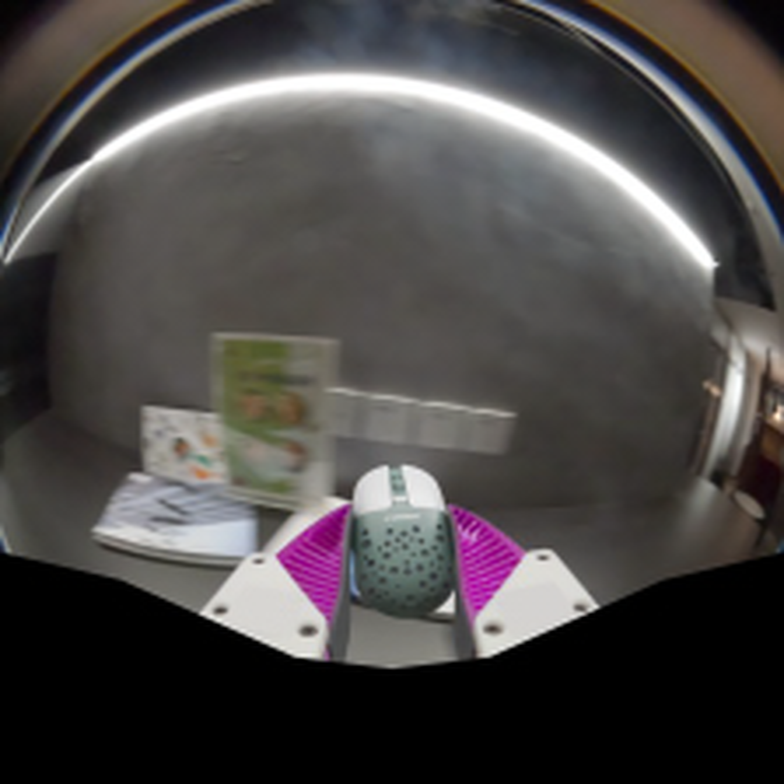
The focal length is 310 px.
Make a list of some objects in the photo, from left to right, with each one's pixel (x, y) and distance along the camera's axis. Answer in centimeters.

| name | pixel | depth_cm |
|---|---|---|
| white book | [152, 516] | 36.5 |
| white patterned card | [183, 446] | 51.4 |
| green framed poster | [271, 407] | 47.8 |
| white power socket | [344, 404] | 55.7 |
| white power socket | [386, 418] | 56.8 |
| white power socket | [439, 425] | 57.9 |
| white power socket | [488, 428] | 58.7 |

